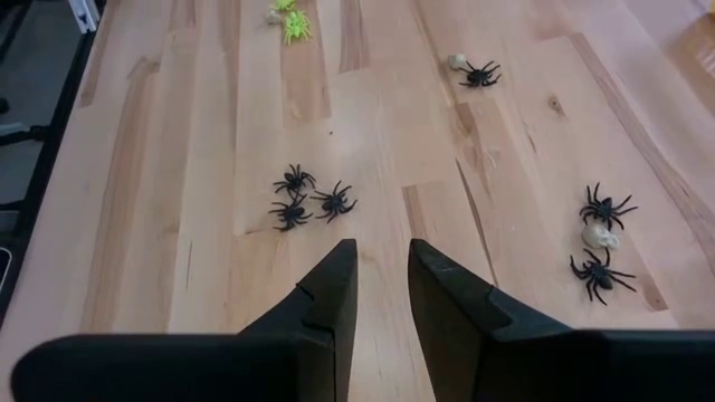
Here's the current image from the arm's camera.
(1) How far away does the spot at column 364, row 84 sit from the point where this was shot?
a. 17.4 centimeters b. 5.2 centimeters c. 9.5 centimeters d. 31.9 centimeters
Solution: d.
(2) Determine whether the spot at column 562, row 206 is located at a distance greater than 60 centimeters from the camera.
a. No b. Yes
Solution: a.
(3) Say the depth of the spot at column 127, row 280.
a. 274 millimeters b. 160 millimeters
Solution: a.
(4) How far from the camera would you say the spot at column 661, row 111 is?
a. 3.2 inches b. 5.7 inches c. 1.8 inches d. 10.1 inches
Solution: d.
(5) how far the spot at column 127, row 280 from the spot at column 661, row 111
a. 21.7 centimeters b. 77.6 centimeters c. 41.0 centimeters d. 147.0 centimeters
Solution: c.
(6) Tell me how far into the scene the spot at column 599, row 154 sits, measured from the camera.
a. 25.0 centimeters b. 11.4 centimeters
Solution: a.
